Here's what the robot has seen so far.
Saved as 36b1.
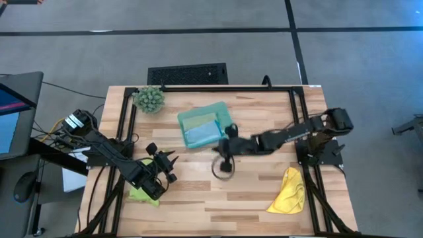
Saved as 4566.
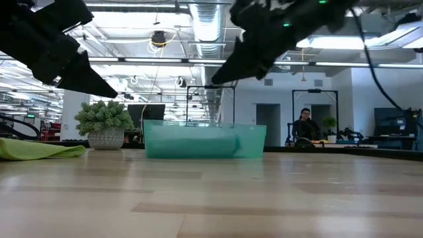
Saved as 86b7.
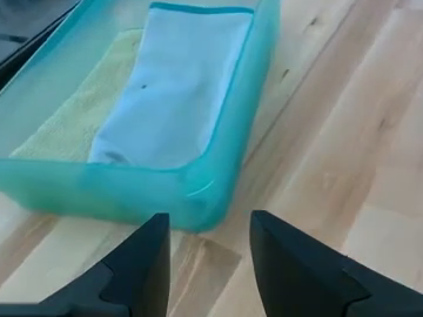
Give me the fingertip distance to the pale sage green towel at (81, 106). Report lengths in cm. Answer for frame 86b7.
Estimated at 21.8 cm.
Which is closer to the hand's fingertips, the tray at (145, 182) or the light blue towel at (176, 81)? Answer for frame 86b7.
The tray, it's closer.
